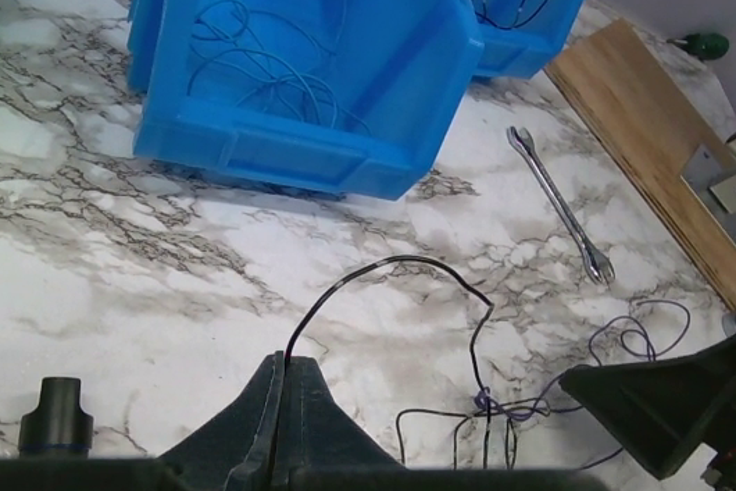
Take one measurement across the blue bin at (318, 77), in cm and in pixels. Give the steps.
Physical size ≈ 17.7 cm
Opposite edges: (129, 80), (470, 80)
Size in pixels = 470 − 129 = 341 px
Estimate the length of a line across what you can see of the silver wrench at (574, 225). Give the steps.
Physical size ≈ 15.0 cm
Opposite edges: (516, 128), (608, 283)
Size in pixels = √((608 − 516)² + (283 − 128)²) = 180 px
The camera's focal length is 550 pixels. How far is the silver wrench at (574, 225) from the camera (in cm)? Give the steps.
Depth = focal length × physical size / size in pixels = 550 × 15.0 / 180 = 45.8 cm
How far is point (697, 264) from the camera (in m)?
0.52
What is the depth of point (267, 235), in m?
0.30
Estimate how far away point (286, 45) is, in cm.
35.9
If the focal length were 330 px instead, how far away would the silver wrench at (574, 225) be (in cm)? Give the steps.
Depth = focal length × physical size / size in pixels = 330 × 15.0 / 180 = 27.5 cm
